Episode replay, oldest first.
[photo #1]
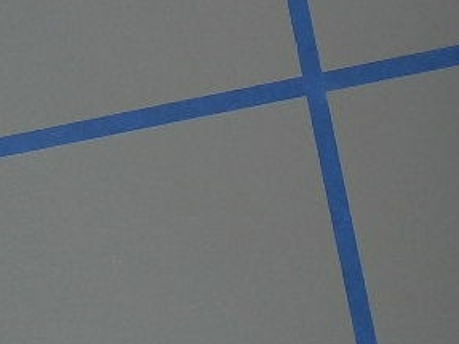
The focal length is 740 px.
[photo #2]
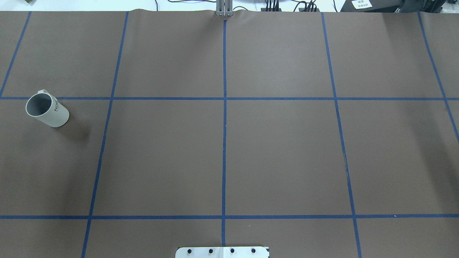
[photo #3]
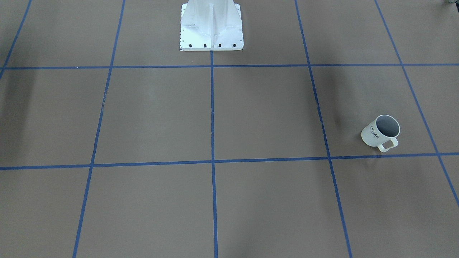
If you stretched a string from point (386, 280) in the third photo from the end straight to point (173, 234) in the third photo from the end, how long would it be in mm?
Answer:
108 mm
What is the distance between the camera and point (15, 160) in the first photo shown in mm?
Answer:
383 mm
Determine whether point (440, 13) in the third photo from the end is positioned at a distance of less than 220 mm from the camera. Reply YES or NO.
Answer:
NO
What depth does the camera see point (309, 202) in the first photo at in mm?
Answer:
371 mm
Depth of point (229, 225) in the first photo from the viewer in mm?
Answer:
375 mm
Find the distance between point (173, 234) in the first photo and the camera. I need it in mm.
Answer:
377 mm
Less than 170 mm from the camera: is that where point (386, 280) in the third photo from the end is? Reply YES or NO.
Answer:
NO
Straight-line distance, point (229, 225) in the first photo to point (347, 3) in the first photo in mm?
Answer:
125 mm
